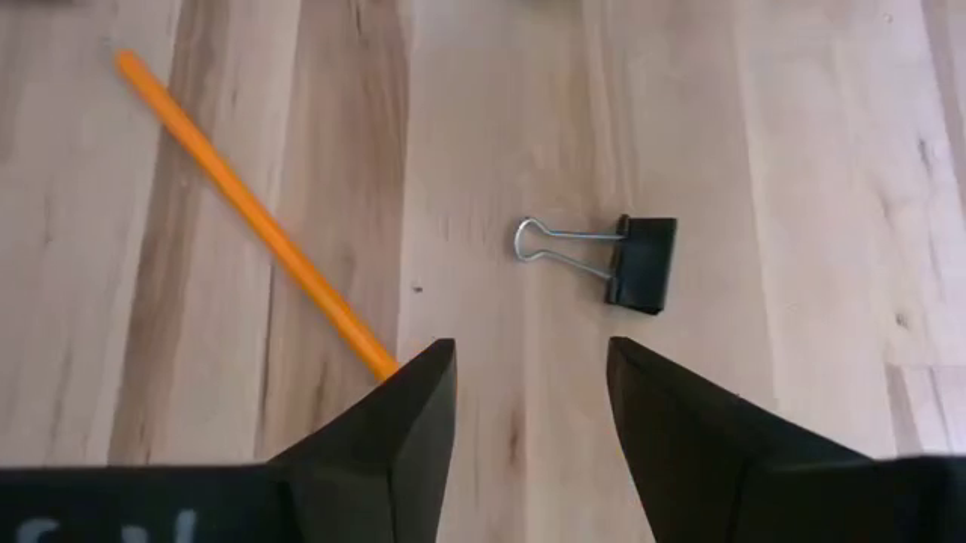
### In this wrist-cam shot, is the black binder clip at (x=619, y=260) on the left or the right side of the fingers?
right

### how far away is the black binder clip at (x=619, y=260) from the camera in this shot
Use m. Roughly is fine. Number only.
0.17

